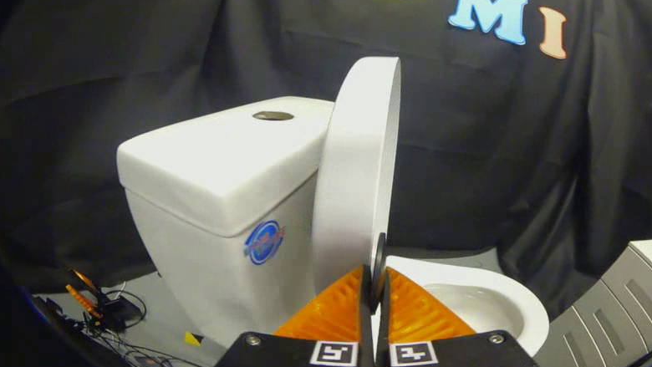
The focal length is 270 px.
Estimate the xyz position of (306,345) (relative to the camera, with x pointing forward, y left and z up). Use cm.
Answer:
(7.5, 1.0, -6.1)

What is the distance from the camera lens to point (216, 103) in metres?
0.979

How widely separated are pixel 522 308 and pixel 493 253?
0.808 meters

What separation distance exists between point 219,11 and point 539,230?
173.8 centimetres

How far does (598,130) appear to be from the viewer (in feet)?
2.235

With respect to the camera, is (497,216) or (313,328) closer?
(313,328)

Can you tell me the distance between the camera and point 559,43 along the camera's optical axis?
745mm

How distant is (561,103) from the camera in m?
0.837

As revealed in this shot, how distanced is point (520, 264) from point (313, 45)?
1396 millimetres

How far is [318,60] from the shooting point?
0.916 m

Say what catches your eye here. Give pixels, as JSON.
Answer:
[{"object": "black cloth wall", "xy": [171, 12]}]

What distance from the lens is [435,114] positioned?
36.97 inches

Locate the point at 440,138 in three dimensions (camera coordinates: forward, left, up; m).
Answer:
(0.965, -0.435, 0.195)

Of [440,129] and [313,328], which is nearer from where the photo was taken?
[313,328]

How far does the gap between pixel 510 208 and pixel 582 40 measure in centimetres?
107.5

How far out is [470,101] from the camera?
90.6cm

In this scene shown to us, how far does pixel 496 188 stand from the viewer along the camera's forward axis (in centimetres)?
101.5
